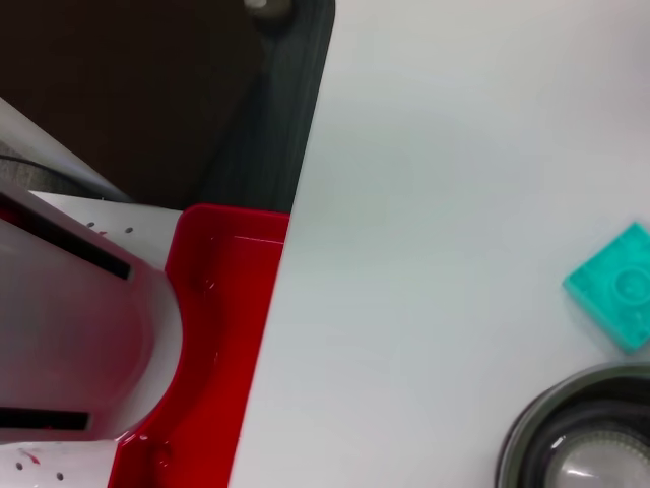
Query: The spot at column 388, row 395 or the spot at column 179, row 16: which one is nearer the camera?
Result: The spot at column 388, row 395.
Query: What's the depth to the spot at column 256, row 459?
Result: About 22.6cm.
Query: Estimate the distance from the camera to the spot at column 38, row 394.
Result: About 52.3cm.
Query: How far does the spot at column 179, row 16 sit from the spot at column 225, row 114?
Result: About 21.1cm.
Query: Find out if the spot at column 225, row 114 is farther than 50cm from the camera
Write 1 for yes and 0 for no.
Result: 1
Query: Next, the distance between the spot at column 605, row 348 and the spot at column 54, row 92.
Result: About 66.0cm.
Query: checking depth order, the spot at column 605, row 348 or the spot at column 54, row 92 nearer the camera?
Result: The spot at column 605, row 348.
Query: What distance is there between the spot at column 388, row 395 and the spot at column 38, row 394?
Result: About 40.7cm.
